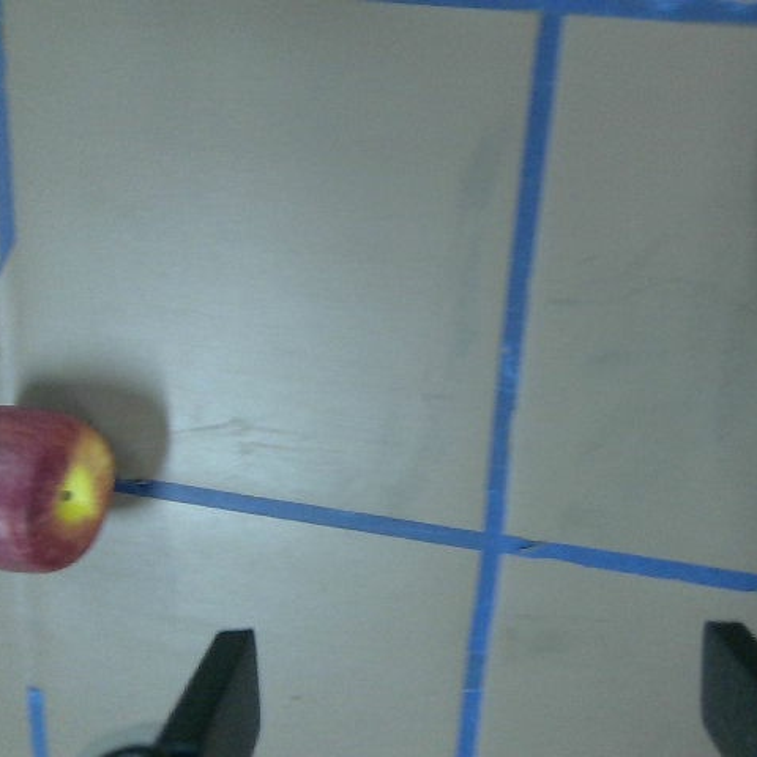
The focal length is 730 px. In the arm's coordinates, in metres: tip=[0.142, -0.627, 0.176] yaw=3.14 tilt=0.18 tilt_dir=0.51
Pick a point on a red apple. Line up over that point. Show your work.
Red apple: pixel (13, 481)
Going straight down, the gripper lands at: (508, 427)
Offset right in the image ≈ -0.212 m
Offset up in the image ≈ -0.014 m
Image right, in the arm's axes = (cos(yaw), sin(yaw)) = (cos(3.14), sin(3.14)) = (-1.000, 0.002)
Image up, in the arm's axes = (-sin(yaw), cos(yaw)) = (-0.002, -1.000)
Move = offset right * image right + offset up * image up = -0.212 * (-1.000, 0.002) + (-0.014) * (-0.002, -1.000) = (0.212, 0.014) m
Goal = tip + move = (0.142, -0.627) + (0.212, 0.014) = (0.354, -0.613) m
Length of the move = sqrt(0.212^2 + 0.014^2) = 0.212 m
Already lined up (within 0.02 m)? 0.212 >= 0.02, so no
